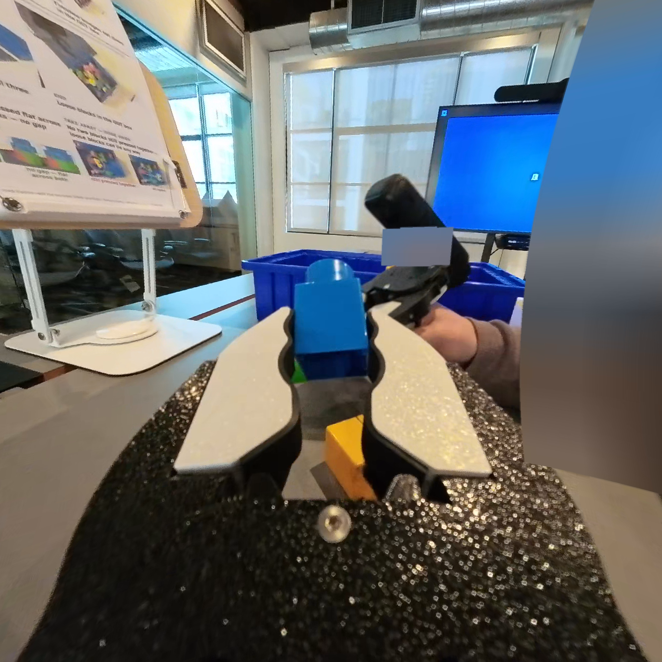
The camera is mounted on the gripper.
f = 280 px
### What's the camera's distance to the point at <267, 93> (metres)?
3.82

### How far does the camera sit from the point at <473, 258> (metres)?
3.65

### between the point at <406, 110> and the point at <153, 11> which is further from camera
point at <406, 110>

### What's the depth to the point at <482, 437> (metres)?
0.07

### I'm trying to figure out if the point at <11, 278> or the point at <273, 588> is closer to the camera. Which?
point at <273, 588>

